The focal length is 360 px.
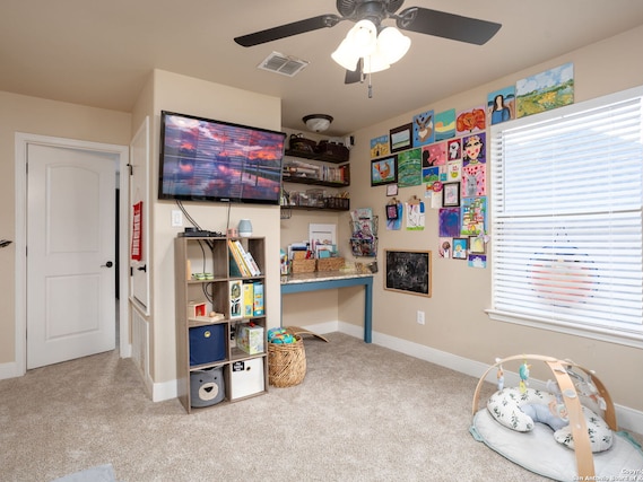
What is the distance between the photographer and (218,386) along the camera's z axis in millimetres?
2384

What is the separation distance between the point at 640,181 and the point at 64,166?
4.24m

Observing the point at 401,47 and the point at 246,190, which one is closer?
the point at 401,47

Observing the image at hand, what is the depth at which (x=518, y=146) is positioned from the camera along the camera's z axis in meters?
2.68

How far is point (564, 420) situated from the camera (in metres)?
1.94

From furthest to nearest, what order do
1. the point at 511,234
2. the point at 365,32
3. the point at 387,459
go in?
the point at 511,234, the point at 387,459, the point at 365,32

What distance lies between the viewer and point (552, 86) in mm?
2466

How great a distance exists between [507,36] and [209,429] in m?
2.90

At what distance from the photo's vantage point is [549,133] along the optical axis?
252 cm

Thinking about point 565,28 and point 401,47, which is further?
point 565,28

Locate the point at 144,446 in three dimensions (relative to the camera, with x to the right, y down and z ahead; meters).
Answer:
(-0.96, 1.11, 1.89)

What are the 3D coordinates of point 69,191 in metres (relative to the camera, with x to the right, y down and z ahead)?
(-2.28, -0.45, 3.15)

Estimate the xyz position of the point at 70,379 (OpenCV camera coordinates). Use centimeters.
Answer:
(-197, 109, 274)

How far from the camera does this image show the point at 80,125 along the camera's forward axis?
3082mm

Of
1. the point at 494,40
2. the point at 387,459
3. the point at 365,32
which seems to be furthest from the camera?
the point at 494,40

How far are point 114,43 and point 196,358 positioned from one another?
202 centimetres

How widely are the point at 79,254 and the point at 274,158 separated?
2.03 metres

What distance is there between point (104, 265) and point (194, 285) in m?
1.38

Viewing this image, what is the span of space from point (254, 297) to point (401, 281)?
5.20 ft

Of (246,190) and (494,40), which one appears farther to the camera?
(246,190)

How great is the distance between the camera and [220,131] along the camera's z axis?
8.45ft

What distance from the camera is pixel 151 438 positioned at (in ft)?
6.45

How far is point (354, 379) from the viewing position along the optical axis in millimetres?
2817
